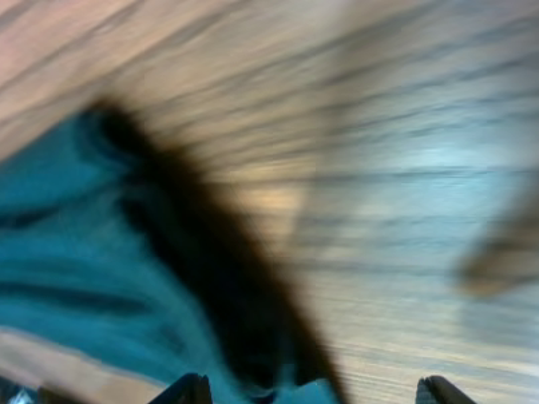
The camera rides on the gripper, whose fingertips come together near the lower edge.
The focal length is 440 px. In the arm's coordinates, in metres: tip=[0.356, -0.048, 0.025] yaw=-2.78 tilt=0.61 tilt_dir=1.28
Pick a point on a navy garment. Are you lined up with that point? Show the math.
Navy garment: pixel (88, 216)
Where the gripper would land if it went straight down: (358, 285)
Error right in the picture ≈ -0.077 m
Error up in the picture ≈ 0.005 m
Picture right, in the arm's axes = (cos(yaw), sin(yaw)) = (cos(-2.78), sin(-2.78)) = (-0.935, -0.354)
Picture up, in the arm's axes = (-sin(yaw), cos(yaw)) = (0.354, -0.935)
Move = error right × picture right + error up × picture up = -0.077 × (-0.935, -0.354) + 0.005 × (0.354, -0.935) = (0.074, 0.023) m
New position = tip + move = (0.356, -0.048) + (0.074, 0.023) = (0.430, -0.025) m
Distance to move = √(0.074² + 0.023²) = 0.077 m
Lined up (within 0.02 m)? 0.077 ≥ 0.02, so no
